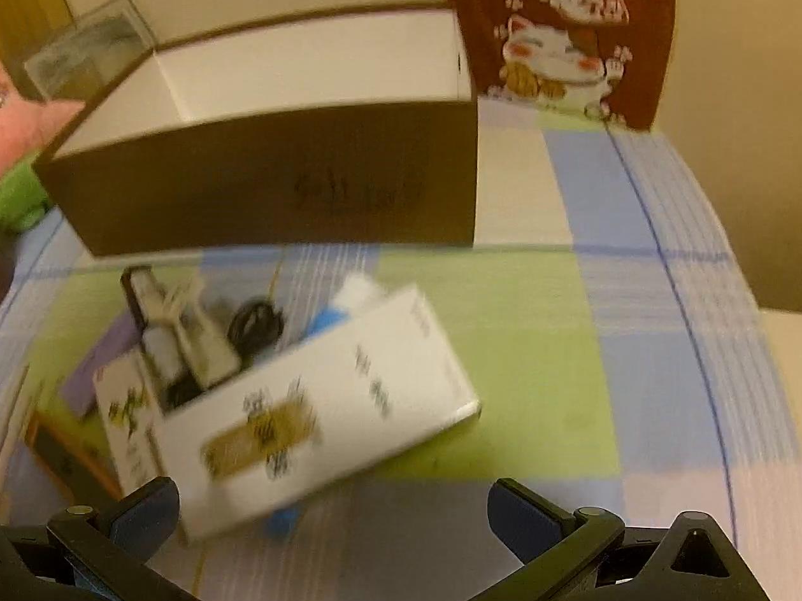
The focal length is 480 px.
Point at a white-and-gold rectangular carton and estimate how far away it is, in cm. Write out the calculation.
Location: (322, 411)
Endpoints: (276, 355), (340, 479)
Apparent size = √((340 - 276)² + (479 - 355)²) = 140 px
Real size ≈ 5.9 cm
Distance = focal length × real size / apparent size = 480 × 5.9 / 140 = 20.2 cm
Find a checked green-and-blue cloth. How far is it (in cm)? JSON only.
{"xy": [525, 335], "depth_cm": 28.2}
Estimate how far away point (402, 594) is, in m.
0.212
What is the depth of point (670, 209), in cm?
31.8
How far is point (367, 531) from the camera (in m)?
0.233
